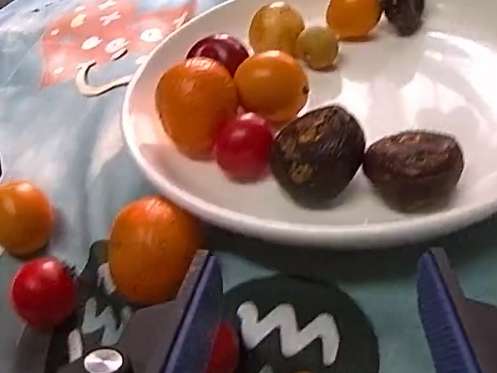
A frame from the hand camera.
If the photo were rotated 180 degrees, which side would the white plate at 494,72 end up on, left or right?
left
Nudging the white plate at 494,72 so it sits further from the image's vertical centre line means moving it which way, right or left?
right
